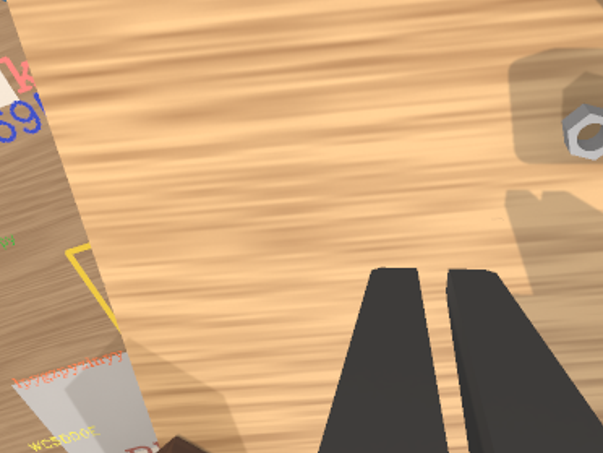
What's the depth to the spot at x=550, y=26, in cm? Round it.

19

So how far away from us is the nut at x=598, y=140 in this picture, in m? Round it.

0.20

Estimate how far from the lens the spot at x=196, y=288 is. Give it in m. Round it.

0.24

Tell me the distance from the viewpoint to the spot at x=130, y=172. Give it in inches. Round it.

9

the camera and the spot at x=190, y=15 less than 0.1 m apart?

nope

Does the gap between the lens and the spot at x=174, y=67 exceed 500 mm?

nope

